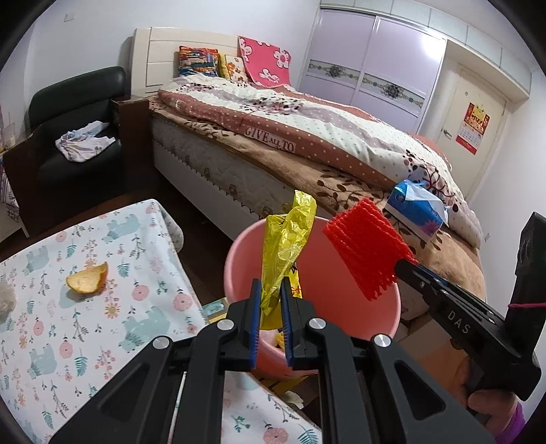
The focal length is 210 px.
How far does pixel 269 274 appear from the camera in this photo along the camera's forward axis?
12.1 cm

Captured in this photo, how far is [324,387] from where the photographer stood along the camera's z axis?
0.05 metres

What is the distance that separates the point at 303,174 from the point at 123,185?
3.461 feet

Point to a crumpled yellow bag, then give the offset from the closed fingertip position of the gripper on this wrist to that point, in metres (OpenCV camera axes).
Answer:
[288,239], offset (0.011, -0.030, -0.001)

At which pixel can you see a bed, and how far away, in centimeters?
[273, 136], 55.9 centimeters

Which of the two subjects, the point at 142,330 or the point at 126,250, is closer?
the point at 142,330

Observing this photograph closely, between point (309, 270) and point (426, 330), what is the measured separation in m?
0.37

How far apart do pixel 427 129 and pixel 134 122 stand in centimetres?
295.8

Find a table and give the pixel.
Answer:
[41,341]

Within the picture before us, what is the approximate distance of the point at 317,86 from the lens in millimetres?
2406

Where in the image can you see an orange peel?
[88,278]

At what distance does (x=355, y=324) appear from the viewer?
0.962ft

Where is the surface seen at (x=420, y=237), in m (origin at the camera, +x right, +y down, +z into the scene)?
(0.332, 0.014, 0.383)

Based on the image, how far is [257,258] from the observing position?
301mm

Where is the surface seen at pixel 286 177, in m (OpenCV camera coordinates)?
(0.038, -0.137, 0.516)

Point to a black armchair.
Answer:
(75, 113)

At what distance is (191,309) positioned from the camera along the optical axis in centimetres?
20.1

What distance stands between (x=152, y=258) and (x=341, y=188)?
420 mm

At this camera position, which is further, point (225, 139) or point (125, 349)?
point (225, 139)

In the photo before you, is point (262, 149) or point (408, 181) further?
point (262, 149)

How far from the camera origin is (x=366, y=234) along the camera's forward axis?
7.08 inches

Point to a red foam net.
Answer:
(365, 246)

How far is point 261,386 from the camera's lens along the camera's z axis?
0.16m
